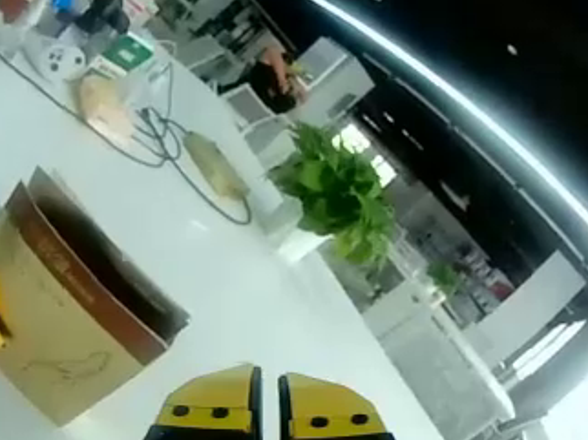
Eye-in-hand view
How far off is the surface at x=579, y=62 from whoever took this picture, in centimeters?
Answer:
210cm from the camera.
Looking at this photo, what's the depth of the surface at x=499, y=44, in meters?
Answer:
It's 2.82m away.
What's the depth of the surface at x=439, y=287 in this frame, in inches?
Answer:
The depth is 142in.
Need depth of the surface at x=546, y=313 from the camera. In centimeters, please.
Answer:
The camera is 428cm from the surface at x=546, y=313.
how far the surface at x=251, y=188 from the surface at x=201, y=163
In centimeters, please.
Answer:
It's about 25cm.
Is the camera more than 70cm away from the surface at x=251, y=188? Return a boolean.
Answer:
True
